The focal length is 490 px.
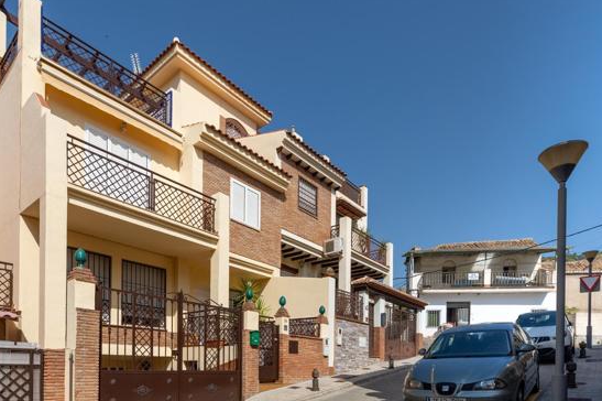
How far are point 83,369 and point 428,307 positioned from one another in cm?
3358

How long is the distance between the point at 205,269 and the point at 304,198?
6.16 metres

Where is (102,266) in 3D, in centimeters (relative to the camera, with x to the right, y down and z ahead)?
(-526, 174, 1275)

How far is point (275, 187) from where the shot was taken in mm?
18269

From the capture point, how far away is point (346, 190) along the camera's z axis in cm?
2463

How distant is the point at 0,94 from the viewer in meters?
12.2

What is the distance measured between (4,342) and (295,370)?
866cm

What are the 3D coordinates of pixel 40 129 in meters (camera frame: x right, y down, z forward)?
(-5.45, -1.48, 10.03)

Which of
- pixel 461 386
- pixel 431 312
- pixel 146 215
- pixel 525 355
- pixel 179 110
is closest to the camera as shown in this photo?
pixel 461 386

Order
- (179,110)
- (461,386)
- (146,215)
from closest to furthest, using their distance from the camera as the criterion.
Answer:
1. (461,386)
2. (146,215)
3. (179,110)

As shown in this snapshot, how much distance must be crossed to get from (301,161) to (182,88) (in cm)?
565

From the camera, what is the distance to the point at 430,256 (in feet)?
131

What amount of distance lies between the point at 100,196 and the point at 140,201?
205 centimetres

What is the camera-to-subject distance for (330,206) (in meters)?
22.2

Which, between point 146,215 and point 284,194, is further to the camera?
point 284,194

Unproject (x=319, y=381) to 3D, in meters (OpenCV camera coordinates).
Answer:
(0.56, 5.50, 14.73)

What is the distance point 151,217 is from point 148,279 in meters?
2.91

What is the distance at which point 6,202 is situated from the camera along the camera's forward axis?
1117 cm

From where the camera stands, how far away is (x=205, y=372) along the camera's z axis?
1100 cm

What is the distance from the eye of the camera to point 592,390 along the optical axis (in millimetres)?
12314

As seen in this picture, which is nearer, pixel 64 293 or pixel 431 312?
pixel 64 293

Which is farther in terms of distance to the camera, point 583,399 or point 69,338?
point 583,399

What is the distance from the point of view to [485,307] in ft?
122
